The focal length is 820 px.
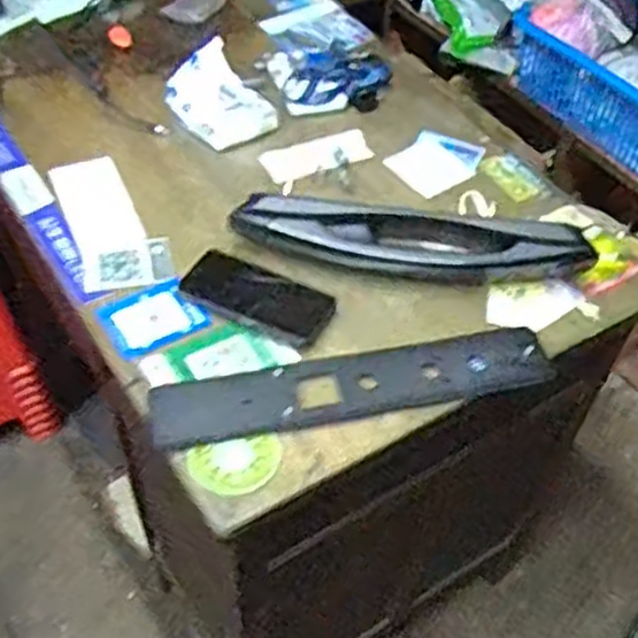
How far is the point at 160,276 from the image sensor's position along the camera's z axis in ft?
3.13

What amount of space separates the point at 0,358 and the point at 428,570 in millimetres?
940

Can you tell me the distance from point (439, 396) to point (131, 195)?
46.1 cm

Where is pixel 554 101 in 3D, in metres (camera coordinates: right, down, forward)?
(0.535, -0.486, 1.881)

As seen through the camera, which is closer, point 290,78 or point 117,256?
point 117,256

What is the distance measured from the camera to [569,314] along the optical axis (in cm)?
92.4

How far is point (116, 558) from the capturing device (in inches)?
63.79

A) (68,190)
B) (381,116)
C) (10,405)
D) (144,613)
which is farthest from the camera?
(10,405)

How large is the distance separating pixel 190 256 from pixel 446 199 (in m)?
0.35

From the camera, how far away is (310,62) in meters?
1.22

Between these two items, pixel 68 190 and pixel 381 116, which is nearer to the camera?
pixel 68 190

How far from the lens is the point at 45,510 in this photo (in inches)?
67.91

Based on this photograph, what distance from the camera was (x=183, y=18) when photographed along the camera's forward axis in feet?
4.38

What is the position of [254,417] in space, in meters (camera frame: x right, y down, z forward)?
(-0.063, 0.099, 0.807)

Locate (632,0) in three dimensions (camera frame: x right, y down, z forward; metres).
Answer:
(0.694, -0.696, 1.844)

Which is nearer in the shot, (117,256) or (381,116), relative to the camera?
(117,256)

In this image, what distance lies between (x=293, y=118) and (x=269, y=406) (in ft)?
1.61

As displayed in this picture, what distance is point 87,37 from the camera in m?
1.34

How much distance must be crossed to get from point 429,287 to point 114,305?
13.83 inches

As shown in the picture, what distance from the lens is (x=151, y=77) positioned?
1287mm

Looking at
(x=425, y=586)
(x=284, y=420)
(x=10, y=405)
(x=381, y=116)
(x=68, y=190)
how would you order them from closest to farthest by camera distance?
(x=284, y=420)
(x=68, y=190)
(x=381, y=116)
(x=425, y=586)
(x=10, y=405)

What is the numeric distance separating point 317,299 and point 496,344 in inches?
7.93

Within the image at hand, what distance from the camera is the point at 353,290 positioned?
3.046 ft
